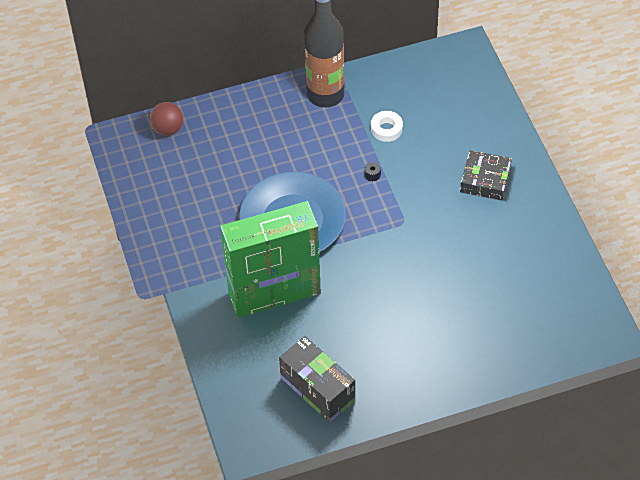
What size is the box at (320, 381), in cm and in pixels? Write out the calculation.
True size ≈ 14.5 cm
Edge pixels: (287, 351), (348, 406)
Apparent size = sqrt((348 - 287)^2 + (406 - 351)^2) = 82 px
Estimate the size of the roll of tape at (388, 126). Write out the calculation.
True size ≈ 6.1 cm
Edge pixels: (371, 126), (402, 126)
Apparent size = 402 - 371 = 31 px
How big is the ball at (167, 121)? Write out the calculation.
True size ≈ 6.5 cm
Edge pixels: (167, 102), (167, 135)
Apparent size = 135 - 102 = 33 px
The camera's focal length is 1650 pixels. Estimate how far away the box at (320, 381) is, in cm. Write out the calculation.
Depth = focal length * true size / apparent size = 1650 * 14.5 / 82 = 291.8 cm
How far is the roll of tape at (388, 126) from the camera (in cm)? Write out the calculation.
Depth = focal length * true size / apparent size = 1650 * 6.1 / 31 = 324.7 cm
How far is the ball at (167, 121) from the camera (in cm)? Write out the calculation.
Depth = focal length * true size / apparent size = 1650 * 6.5 / 33 = 325.0 cm
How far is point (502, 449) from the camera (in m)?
2.852
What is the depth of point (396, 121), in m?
3.274
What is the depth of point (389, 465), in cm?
275.8
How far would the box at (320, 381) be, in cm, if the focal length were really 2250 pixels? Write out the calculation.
Depth = focal length * true size / apparent size = 2250 * 14.5 / 82 = 397.9 cm
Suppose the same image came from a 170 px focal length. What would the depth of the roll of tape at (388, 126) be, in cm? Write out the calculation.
Depth = focal length * true size / apparent size = 170 * 6.1 / 31 = 33.5 cm
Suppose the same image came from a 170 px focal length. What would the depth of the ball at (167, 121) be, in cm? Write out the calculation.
Depth = focal length * true size / apparent size = 170 * 6.5 / 33 = 33.5 cm
